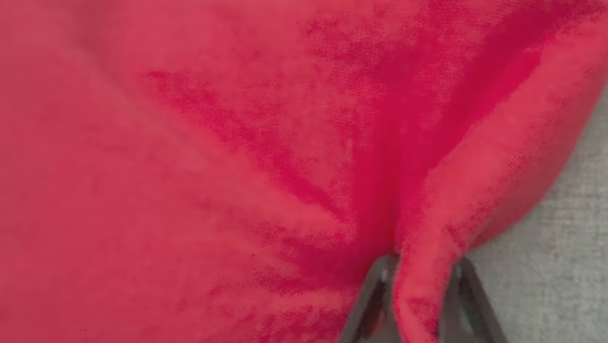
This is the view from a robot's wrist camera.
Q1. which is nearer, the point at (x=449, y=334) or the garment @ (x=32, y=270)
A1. point at (x=449, y=334)

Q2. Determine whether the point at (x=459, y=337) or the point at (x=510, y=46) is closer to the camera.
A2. point at (x=459, y=337)

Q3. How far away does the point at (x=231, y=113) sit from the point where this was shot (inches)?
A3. 4.5

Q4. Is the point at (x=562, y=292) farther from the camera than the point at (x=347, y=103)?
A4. Nope.

